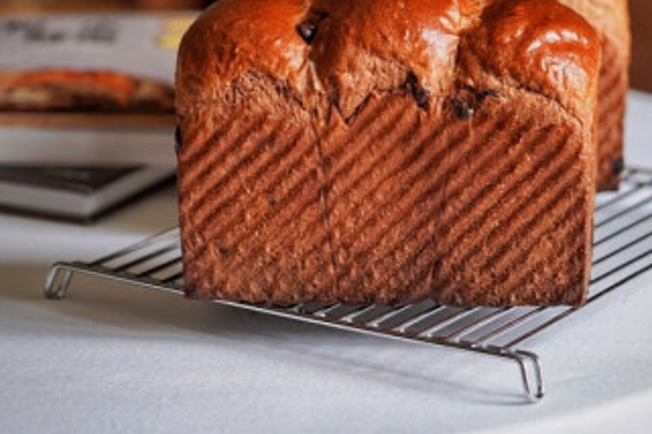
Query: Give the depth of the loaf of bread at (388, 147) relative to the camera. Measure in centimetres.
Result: Around 148.1 centimetres.
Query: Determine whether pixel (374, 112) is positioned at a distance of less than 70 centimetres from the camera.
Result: No.
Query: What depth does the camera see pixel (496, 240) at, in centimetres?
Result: Around 147.9 centimetres.
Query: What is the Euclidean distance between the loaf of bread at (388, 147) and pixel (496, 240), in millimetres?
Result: Around 72 millimetres.
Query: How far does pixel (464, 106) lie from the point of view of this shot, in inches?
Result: Around 58.1 inches.
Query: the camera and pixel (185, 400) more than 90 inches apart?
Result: No.
